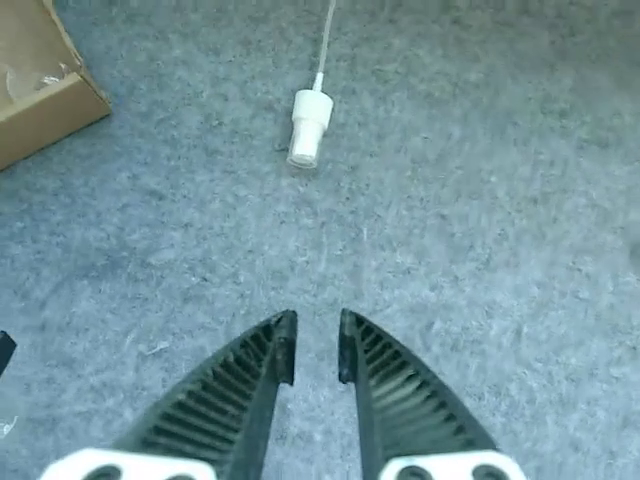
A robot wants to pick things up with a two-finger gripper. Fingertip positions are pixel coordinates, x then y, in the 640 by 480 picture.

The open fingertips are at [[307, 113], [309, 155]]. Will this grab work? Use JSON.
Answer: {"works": false, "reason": "too_narrow"}

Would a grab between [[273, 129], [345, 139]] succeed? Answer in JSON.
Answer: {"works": true}

